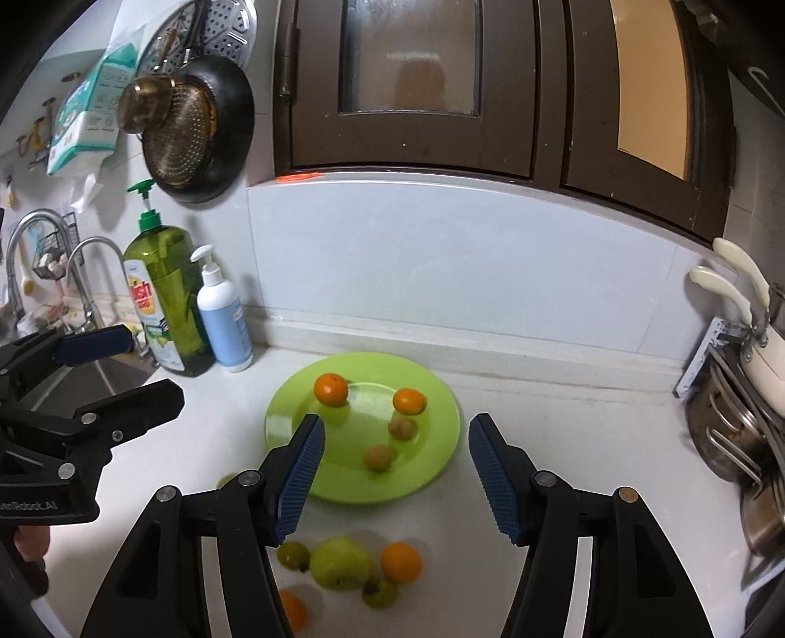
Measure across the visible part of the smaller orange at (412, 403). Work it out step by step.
Physical span ≈ 3.8 cm
Edge pixels: (393, 396), (424, 407)
Apparent span = √((424 − 393)² + (407 − 396)²) = 33 px
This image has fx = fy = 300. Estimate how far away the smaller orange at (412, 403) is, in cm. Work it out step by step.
Distance = focal length × physical span ÷ apparent span = 300 × 3.8 ÷ 33 = 34.5 cm
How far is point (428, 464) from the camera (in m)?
0.278
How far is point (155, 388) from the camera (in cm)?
9.4
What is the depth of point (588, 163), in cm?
29.2
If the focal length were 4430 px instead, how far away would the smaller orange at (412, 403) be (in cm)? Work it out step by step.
Distance = focal length × physical span ÷ apparent span = 4430 × 3.8 ÷ 33 = 510.1 cm
